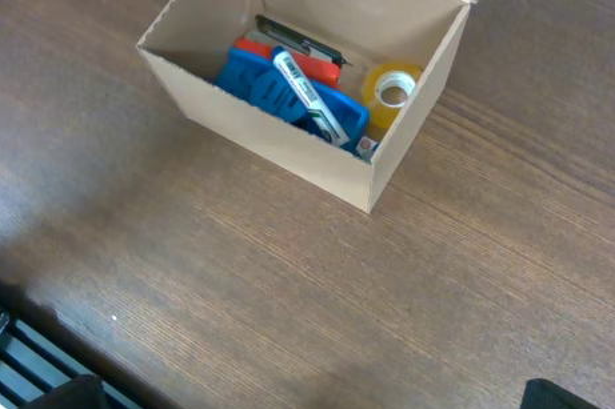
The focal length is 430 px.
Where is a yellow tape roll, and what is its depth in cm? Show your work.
Position in the image: (391, 79)
Endpoints: (369, 123), (399, 63)
Apparent span = sqrt((399 - 369)**2 + (123 - 63)**2) = 67 px
True span ~ 5.8 cm
Depth = focal length * true span / apparent span = 430 * 5.8 / 67 = 37.2 cm
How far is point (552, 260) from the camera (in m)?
0.340
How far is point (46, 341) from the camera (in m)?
0.344
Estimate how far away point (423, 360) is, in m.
0.331
